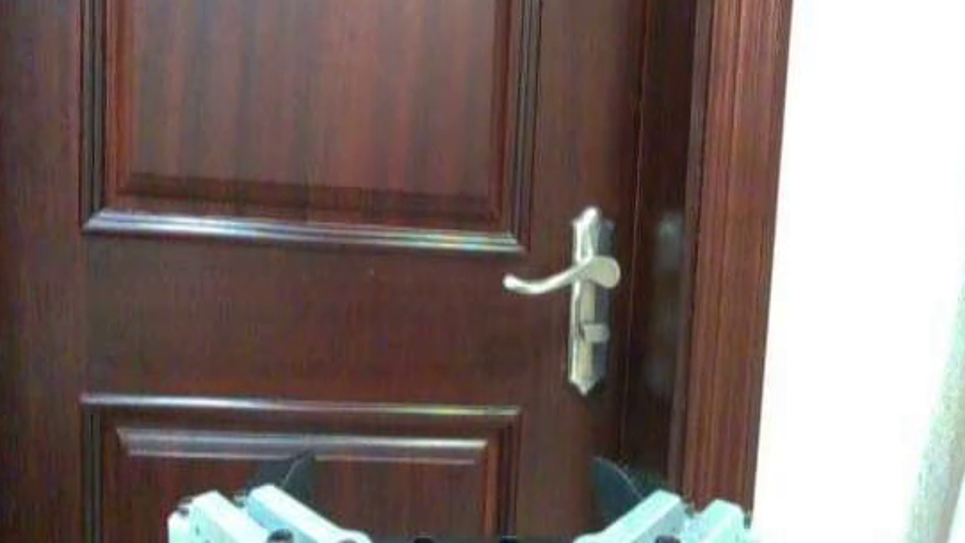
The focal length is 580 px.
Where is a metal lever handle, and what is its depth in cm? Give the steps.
Position in the image: (600, 271)
Edges: (504, 282), (621, 270)
Apparent size = √((621 - 504)² + (282 - 270)²) = 118 px
Real size ≈ 12.3 cm
Distance = focal length × real size / apparent size = 580 × 12.3 / 118 = 60.5 cm
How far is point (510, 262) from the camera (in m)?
0.64
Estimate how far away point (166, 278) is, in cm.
62.5
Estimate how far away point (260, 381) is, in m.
0.64
